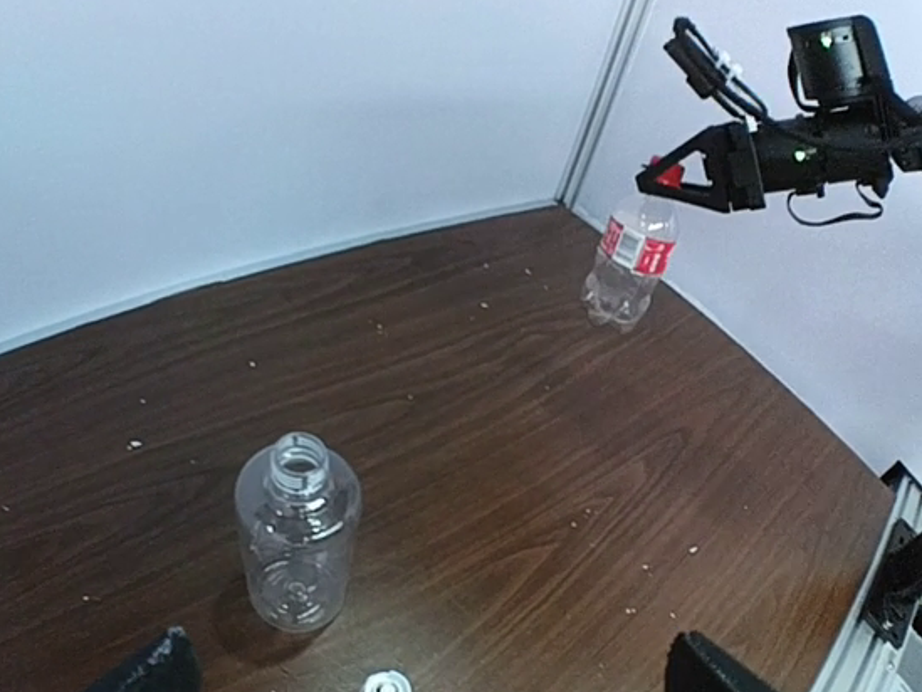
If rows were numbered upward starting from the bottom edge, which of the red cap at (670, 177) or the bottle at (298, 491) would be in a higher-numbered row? The red cap.
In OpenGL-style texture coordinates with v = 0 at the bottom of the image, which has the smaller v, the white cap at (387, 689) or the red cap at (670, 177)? The white cap.
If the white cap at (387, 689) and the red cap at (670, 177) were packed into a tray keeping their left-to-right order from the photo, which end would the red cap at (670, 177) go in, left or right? Right.
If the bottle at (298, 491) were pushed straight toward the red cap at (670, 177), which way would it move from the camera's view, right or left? Right.
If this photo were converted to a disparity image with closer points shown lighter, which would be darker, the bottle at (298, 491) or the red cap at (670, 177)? The red cap.
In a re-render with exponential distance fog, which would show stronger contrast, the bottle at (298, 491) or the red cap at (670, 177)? The bottle.
